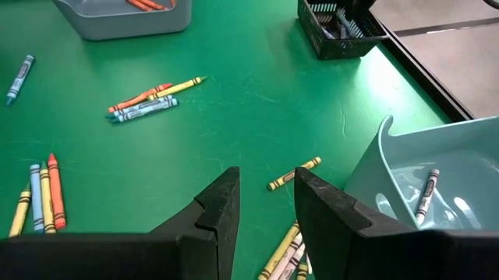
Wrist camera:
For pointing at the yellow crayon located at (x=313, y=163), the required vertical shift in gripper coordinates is down.
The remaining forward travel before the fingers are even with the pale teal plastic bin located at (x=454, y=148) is 8.6 in.
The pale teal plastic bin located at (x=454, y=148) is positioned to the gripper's right.
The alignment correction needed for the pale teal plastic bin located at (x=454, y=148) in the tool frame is 10.6 in right and 3.0 in down.
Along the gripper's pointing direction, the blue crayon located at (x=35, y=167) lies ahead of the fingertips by 6.2 in.
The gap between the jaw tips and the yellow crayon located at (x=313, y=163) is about 8.9 in.
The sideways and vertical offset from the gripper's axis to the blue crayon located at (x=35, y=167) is 9.8 in left and 2.9 in down.
